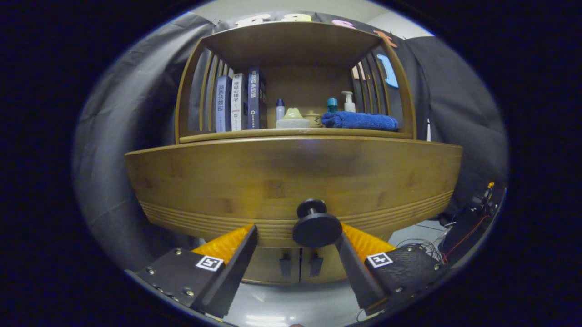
what is distance of the point at (331, 71) to the camera
Report lengths in mm. Digits only.
Answer:
523
Tell me if the point at (342, 63) is nearer to the camera than 200mm. (Y/N)
Answer:
N.
Distance of the point at (373, 96) from the lens (mm)? Digits only.
Answer:
414
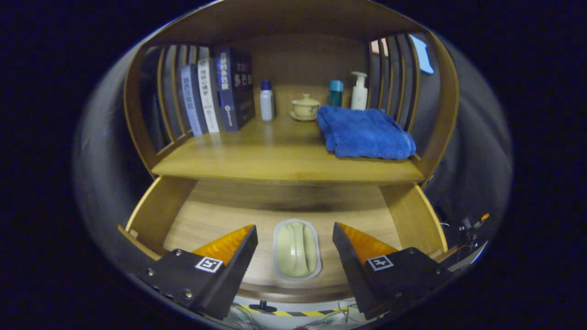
what is distance of the point at (235, 250) to the camera
Report lengths in mm. Digits only.
Answer:
90
Tell me if the point at (269, 207) is nearer to the camera than 100mm. (Y/N)
Answer:
N.
Distance of the point at (337, 123) from the lens (mm)? Digits only.
Answer:
248
